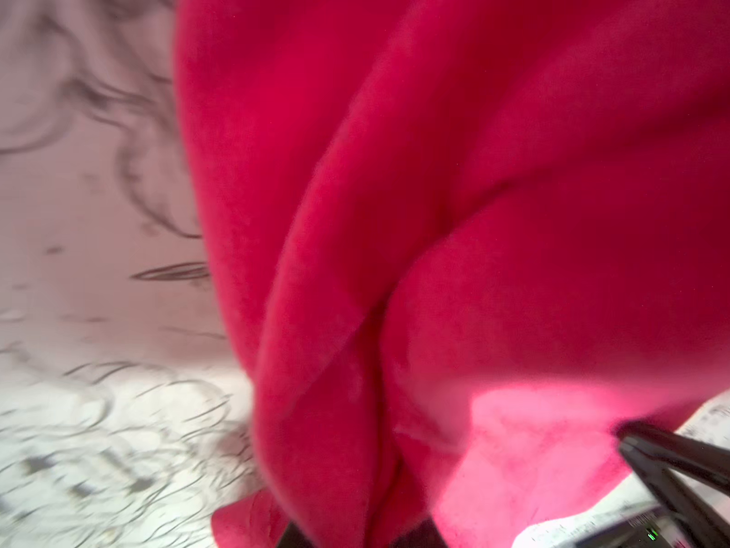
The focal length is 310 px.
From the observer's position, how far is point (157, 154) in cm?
6.0

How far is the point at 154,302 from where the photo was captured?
75mm

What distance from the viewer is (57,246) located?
2.47 inches

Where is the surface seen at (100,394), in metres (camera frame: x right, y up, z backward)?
(-0.071, -0.030, -0.082)

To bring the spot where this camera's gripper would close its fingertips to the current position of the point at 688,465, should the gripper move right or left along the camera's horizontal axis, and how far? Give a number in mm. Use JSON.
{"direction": "right", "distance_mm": 133}

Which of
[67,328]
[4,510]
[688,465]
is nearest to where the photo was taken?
[67,328]

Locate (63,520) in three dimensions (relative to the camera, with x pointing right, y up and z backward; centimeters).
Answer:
(-9.8, -7.5, -10.1)

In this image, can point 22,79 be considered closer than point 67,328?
Yes

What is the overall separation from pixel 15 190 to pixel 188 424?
72mm

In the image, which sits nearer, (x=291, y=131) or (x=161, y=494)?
(x=291, y=131)

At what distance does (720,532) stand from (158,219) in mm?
225

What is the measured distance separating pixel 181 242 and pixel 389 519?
0.07 m

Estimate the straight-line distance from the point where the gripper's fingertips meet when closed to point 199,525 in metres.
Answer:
0.09

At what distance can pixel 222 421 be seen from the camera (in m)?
0.10

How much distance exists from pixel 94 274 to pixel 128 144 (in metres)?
0.03

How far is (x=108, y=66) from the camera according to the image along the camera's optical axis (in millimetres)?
52

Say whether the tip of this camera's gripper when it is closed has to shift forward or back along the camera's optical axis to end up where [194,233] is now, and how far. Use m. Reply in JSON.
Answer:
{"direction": "back", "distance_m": 0.027}

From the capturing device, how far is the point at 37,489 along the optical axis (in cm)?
9.2

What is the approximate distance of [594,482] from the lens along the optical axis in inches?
6.36

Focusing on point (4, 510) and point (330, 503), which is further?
point (4, 510)

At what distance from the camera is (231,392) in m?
0.10

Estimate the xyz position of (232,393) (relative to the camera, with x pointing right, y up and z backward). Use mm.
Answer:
(-41, -35, -96)

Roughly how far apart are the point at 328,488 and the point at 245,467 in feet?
0.21

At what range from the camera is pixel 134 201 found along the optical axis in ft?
0.21

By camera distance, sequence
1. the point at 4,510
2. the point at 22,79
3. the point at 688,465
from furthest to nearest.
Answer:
the point at 688,465 → the point at 4,510 → the point at 22,79

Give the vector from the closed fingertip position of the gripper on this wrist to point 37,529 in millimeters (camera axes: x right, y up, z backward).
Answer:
(-105, -28, -4)
